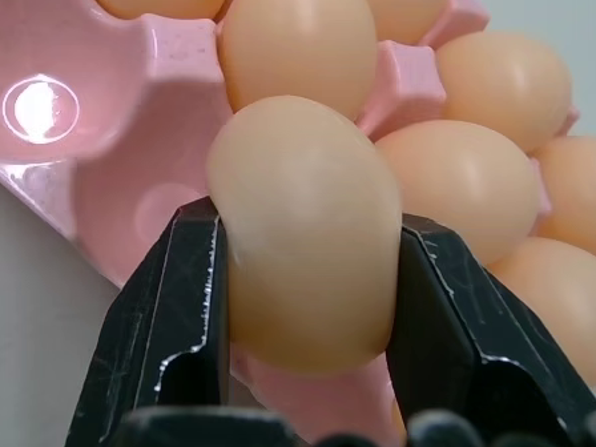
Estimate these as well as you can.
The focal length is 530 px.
Q: Checking: how far is the empty cup at pixel (x=3, y=83) from my camera right now?
A: Approx. 117 millimeters
Q: Between the egg at pixel (x=302, y=233) and point (x=189, y=9), which is nearer the lens?
A: The egg at pixel (x=302, y=233)
Q: Which lies at the greater depth: point (x=143, y=262) or point (x=494, y=111)?
A: Point (x=494, y=111)
